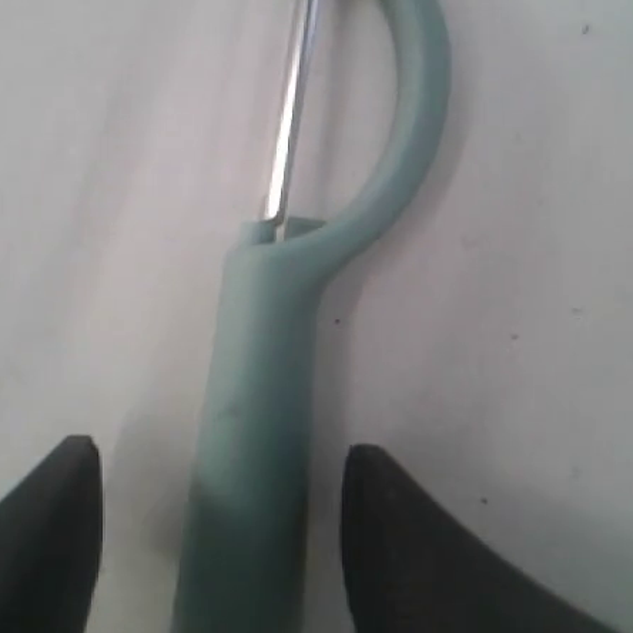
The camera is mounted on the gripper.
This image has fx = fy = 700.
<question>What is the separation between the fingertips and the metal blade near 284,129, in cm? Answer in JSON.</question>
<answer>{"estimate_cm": 6.7}</answer>
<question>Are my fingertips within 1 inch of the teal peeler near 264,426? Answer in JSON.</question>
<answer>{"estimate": true}</answer>
